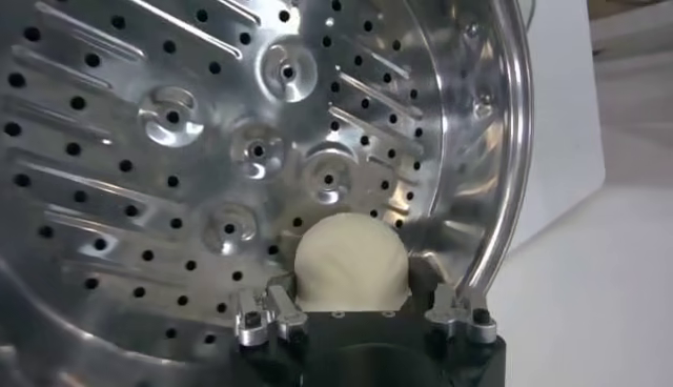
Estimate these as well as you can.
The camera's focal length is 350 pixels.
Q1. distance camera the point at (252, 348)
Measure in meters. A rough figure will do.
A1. roughly 0.14 m

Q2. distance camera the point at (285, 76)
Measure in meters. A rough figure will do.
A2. roughly 0.22 m

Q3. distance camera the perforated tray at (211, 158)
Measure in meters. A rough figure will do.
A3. roughly 0.21 m

